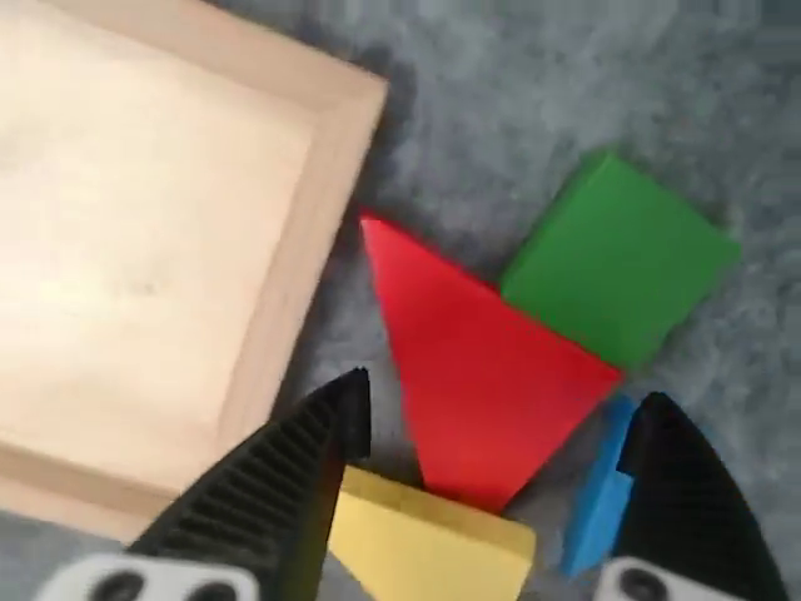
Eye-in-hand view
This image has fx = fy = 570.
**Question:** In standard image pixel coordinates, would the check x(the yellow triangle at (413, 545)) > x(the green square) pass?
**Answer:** no

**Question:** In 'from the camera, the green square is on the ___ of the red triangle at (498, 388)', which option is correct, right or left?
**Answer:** right

